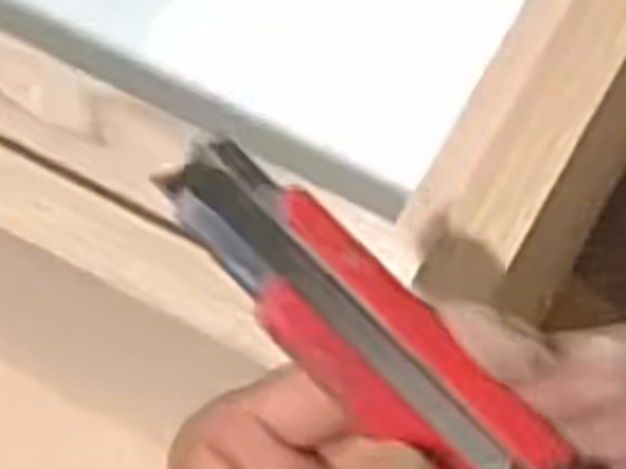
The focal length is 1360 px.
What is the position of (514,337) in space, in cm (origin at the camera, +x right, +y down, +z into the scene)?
(4.1, 2.1, 27.5)

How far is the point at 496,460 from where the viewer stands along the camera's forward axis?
279 mm

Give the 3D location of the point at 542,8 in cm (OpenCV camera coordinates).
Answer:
(7.2, -7.0, 42.8)

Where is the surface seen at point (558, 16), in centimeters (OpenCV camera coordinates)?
(7.5, -6.7, 42.2)

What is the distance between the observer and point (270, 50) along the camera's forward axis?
804 millimetres

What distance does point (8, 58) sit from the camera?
0.458 m

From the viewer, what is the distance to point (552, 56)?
1.367 feet

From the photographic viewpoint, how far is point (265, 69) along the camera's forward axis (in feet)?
2.628

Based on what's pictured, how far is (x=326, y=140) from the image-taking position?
0.782 meters

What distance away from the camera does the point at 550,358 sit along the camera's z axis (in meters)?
0.273

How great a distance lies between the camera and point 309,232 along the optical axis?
0.885 ft

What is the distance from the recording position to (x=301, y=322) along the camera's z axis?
0.266m
